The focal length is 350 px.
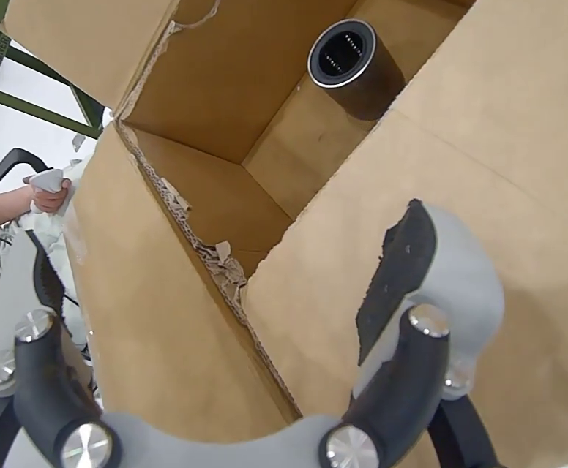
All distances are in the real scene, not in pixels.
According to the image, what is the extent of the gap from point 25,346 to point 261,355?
10.7 centimetres

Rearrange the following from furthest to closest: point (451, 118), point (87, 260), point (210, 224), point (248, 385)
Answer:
point (87, 260), point (210, 224), point (248, 385), point (451, 118)

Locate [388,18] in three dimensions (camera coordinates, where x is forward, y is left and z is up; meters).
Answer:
(0.301, -0.091, 0.188)

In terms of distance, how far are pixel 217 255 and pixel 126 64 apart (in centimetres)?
17.0

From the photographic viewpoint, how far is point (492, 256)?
0.108 meters

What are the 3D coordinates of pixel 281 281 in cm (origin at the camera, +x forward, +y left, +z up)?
(14.3, 0.3, -1.9)

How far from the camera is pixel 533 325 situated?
0.103 metres

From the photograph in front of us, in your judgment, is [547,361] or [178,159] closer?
[547,361]

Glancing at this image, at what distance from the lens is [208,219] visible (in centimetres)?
22.3

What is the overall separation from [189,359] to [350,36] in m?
0.236

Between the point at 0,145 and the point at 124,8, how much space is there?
126.52 inches

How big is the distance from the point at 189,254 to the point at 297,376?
86mm

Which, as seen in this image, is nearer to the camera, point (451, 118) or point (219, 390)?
point (451, 118)

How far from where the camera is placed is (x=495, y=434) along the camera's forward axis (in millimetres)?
106

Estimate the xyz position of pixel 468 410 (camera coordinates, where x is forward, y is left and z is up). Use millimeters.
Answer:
(83, -41, -39)

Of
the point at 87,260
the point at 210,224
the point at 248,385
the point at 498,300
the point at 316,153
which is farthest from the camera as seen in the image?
the point at 316,153

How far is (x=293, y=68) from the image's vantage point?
0.329m

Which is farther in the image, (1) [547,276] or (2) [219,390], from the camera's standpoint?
(2) [219,390]

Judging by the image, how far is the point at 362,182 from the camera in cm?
12.6

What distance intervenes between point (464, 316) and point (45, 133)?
2.761 meters

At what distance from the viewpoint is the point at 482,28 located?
4.29 inches

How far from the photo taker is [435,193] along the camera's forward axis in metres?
0.115

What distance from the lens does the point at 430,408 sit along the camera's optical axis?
6.9 centimetres
